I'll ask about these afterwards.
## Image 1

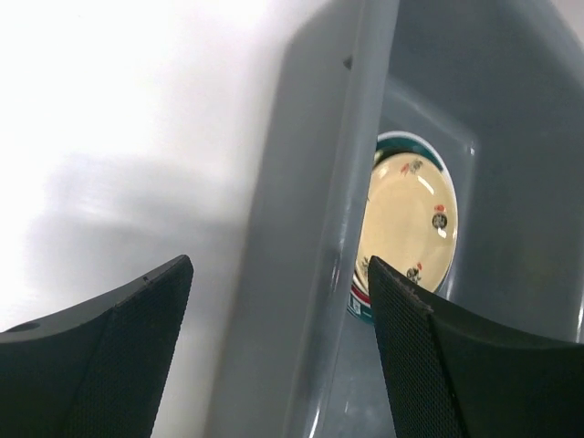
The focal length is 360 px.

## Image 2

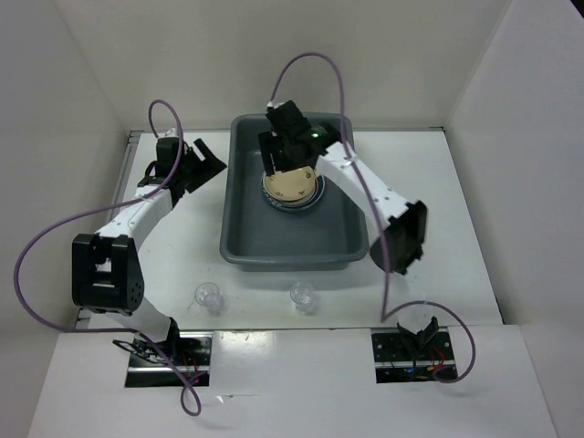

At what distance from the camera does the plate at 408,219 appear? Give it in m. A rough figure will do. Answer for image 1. It's 0.37 m away.
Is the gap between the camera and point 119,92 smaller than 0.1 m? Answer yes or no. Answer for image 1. No
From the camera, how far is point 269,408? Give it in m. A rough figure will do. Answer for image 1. Roughly 0.20 m.
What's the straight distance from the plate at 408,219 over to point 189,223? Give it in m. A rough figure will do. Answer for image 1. They're about 0.22 m apart.
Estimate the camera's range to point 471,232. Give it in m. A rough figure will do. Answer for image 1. The depth is 0.47 m.
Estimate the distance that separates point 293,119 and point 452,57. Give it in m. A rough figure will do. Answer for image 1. ~0.18 m
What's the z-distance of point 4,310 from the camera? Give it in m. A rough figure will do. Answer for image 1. 0.21 m or so.
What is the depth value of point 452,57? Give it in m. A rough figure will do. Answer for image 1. The camera is 0.33 m from point 452,57.
